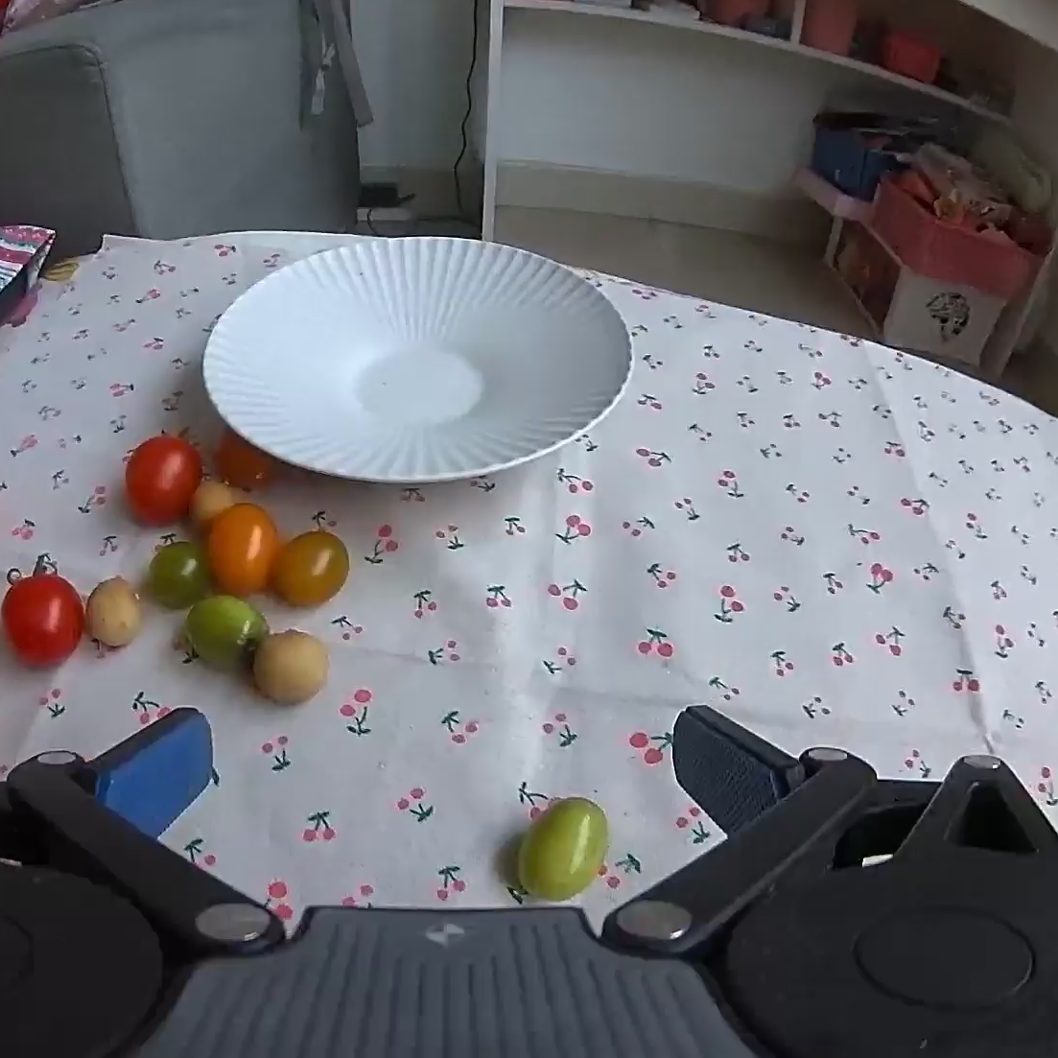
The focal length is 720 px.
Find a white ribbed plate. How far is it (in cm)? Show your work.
Position in the image: (391, 361)
Opposite edges: (203, 369), (632, 351)
Size in the image = √((632 − 203)² + (369 − 351)²) = 429 px
Real size ≈ 23.5 cm
Depth = focal length × real size ÷ size in the image = 720 × 23.5 ÷ 429 = 39.4 cm
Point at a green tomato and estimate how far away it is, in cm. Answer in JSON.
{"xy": [562, 850], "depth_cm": 22.4}
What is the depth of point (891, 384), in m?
0.486
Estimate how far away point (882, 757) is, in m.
0.270
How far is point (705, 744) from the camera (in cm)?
11.7
